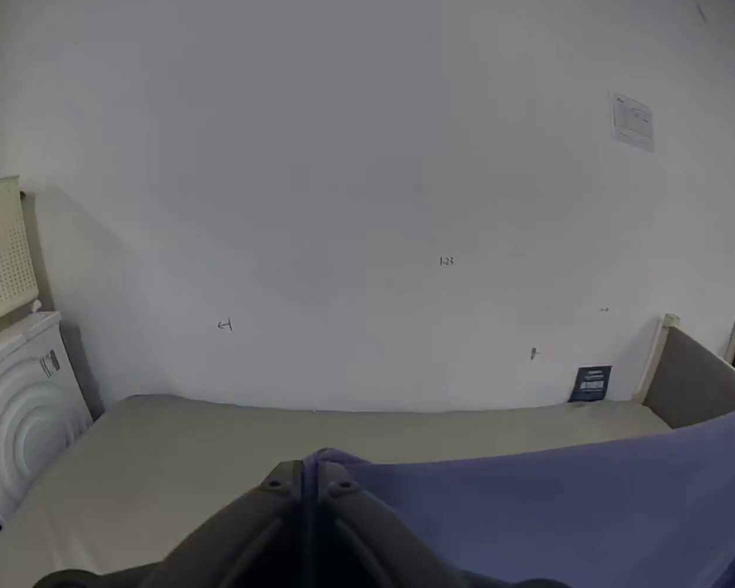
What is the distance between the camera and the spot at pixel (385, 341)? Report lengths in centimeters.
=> The camera is 96.2 centimeters from the spot at pixel (385, 341).
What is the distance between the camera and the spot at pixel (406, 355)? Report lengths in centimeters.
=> The camera is 98.0 centimeters from the spot at pixel (406, 355).
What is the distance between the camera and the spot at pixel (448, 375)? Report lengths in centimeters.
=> The camera is 100.9 centimeters from the spot at pixel (448, 375).
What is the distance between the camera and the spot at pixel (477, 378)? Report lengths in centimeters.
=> The camera is 101.8 centimeters from the spot at pixel (477, 378).
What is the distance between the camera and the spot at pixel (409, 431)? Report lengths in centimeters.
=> The camera is 90.9 centimeters from the spot at pixel (409, 431).
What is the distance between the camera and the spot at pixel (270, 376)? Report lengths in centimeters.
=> The camera is 98.1 centimeters from the spot at pixel (270, 376).
